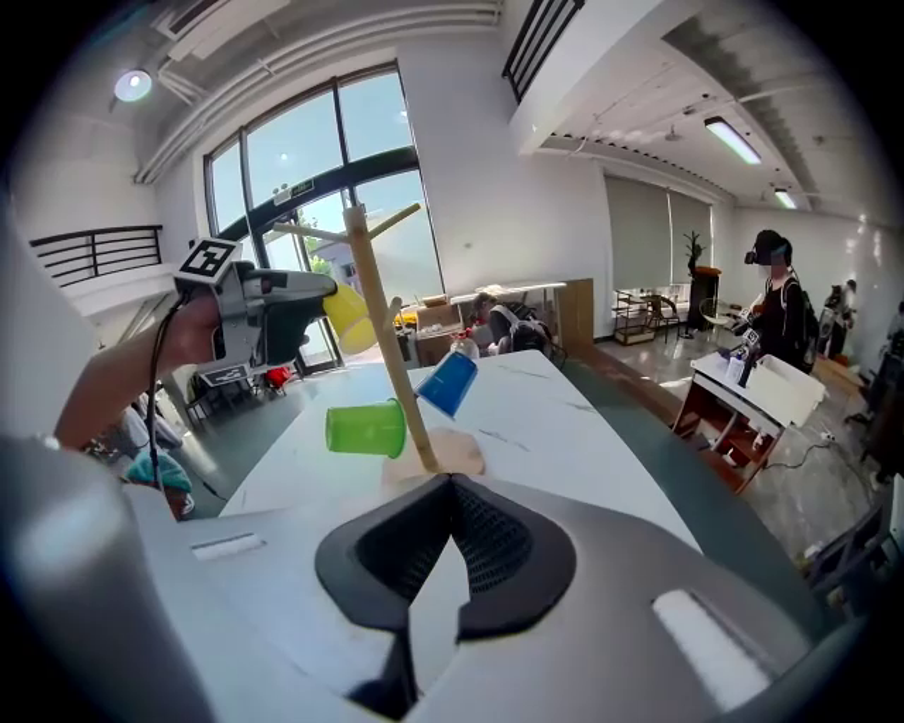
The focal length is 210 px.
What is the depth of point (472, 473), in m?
0.276
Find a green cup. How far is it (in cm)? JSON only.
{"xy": [375, 428], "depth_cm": 21.0}
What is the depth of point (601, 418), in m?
0.325
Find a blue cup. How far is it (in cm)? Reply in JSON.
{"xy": [454, 374], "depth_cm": 27.1}
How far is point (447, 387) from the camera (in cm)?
26.5
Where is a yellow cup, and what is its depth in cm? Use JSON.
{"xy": [346, 309], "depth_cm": 24.1}
